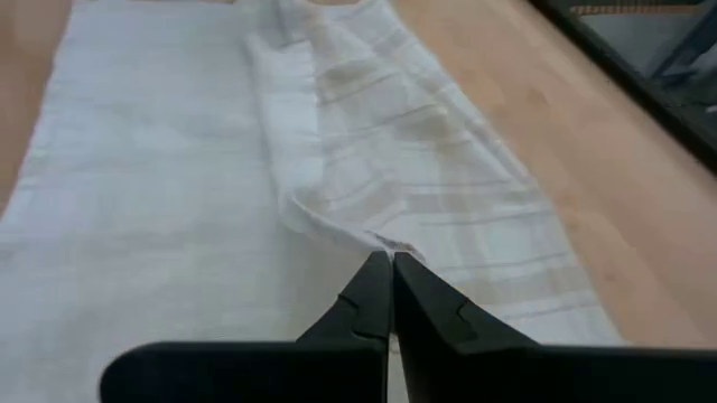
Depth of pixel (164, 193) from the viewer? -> 27.8 centimeters.
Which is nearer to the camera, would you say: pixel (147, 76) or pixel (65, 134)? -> Pixel (65, 134).
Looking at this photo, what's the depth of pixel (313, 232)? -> 27.5 centimeters.
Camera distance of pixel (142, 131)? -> 30.7 centimeters.
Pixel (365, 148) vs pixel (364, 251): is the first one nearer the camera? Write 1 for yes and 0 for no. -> 0
